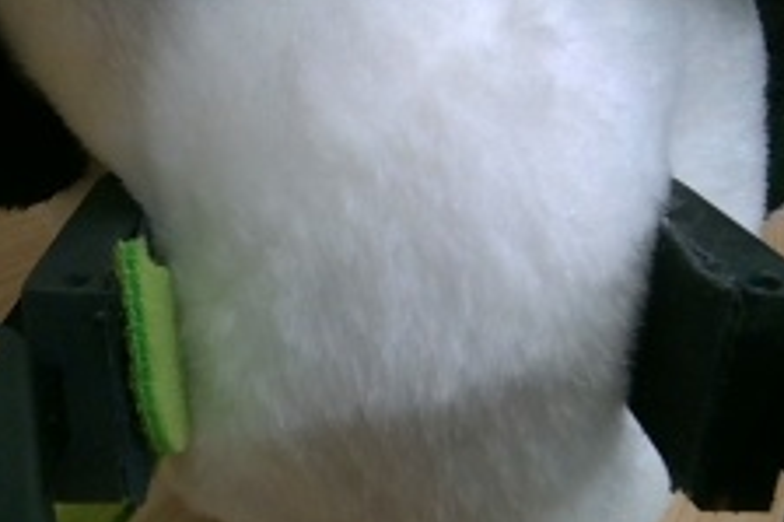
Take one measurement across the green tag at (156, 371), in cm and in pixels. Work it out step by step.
Real size ≈ 2.5 cm
Endpoints: (139, 236), (167, 455)
Size in pixels = √((167 - 139)² + (455 - 236)²) = 221 px
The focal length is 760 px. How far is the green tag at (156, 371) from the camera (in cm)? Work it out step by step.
Depth = focal length × real size / size in pixels = 760 × 2.5 / 221 = 8.6 cm
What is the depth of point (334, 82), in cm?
9.4
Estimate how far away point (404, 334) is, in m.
0.080
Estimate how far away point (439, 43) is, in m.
0.094
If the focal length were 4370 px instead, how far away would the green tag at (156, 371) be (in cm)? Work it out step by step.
Depth = focal length × real size / size in pixels = 4370 × 2.5 / 221 = 49.4 cm
